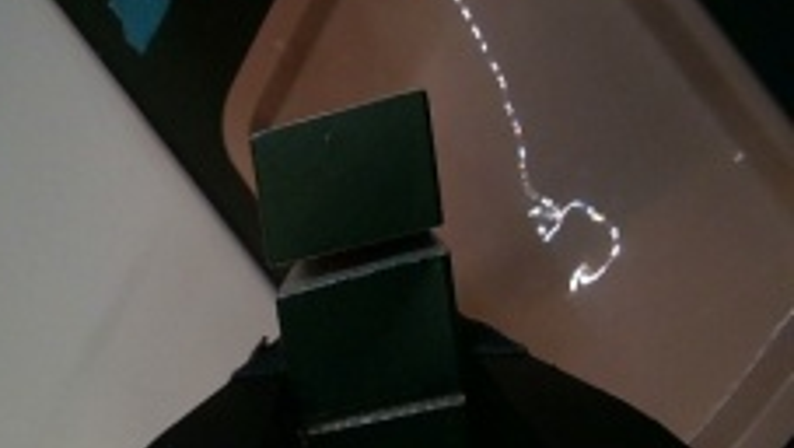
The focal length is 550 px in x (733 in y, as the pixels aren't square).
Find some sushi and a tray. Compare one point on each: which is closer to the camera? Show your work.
Sushi: at (355, 187), depth ≈ 10.1 cm
Tray: at (648, 47), depth ≈ 20.7 cm
Compare the depths: 10.1 < 20.7
Closer: sushi
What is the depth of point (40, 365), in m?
0.291
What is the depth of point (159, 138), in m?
0.263
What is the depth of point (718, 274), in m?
0.208
